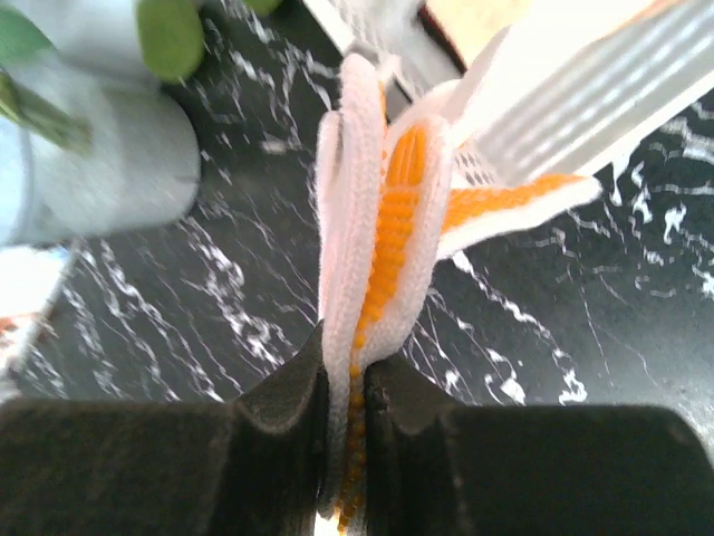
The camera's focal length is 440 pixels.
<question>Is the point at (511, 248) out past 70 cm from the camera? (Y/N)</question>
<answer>N</answer>
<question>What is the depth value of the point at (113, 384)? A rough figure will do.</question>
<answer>It's 59 cm away.</answer>
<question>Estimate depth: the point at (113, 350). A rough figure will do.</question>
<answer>58 cm from the camera.</answer>
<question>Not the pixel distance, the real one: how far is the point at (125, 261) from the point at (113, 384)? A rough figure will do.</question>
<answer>My estimate is 18 cm.</answer>
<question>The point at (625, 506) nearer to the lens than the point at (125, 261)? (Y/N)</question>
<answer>Y</answer>
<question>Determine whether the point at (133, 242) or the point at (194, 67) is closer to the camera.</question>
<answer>That would be the point at (194, 67).</answer>
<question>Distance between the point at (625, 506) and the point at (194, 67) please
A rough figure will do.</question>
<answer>approx 47 cm</answer>
